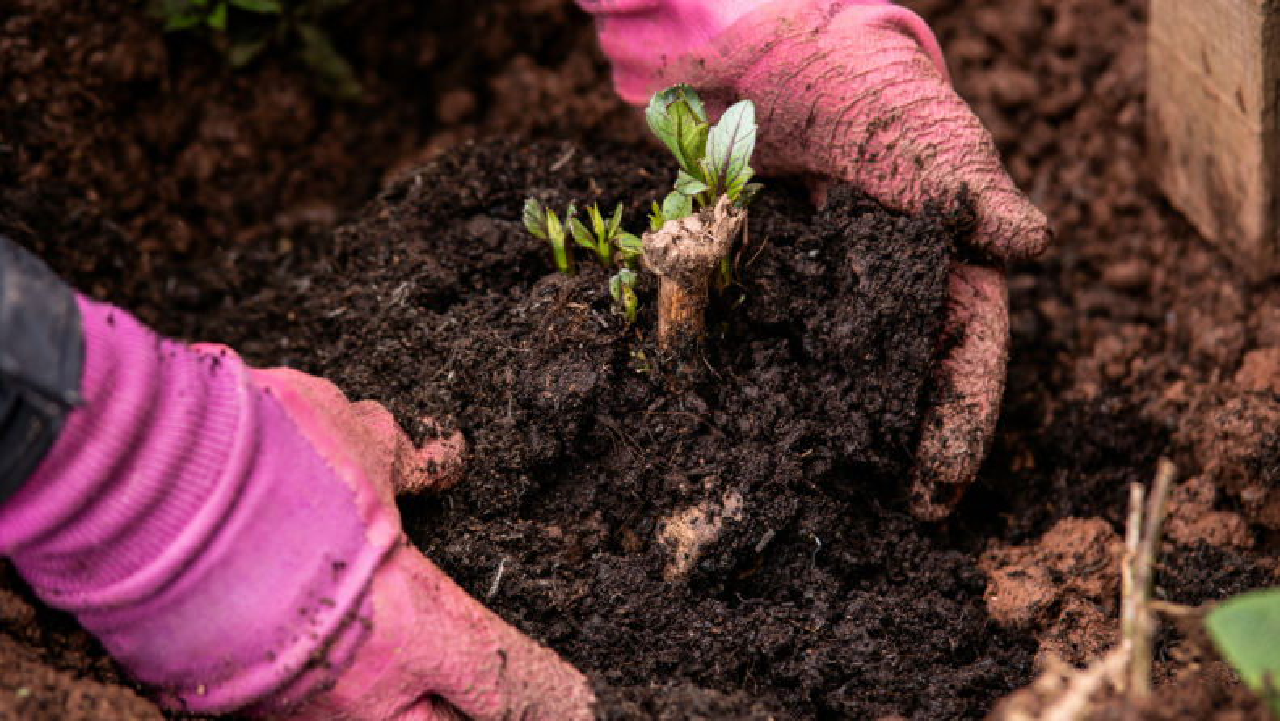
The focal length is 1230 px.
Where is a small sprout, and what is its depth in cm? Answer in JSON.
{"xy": [715, 199], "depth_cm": 36.1}
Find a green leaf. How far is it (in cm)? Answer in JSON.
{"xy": [731, 149], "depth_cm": 35.1}
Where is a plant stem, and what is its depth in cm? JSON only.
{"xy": [1143, 574], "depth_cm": 27.6}
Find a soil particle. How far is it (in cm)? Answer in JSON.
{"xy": [1059, 589], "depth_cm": 37.4}
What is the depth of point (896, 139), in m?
0.375
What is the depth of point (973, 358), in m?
0.378
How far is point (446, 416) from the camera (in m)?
0.364
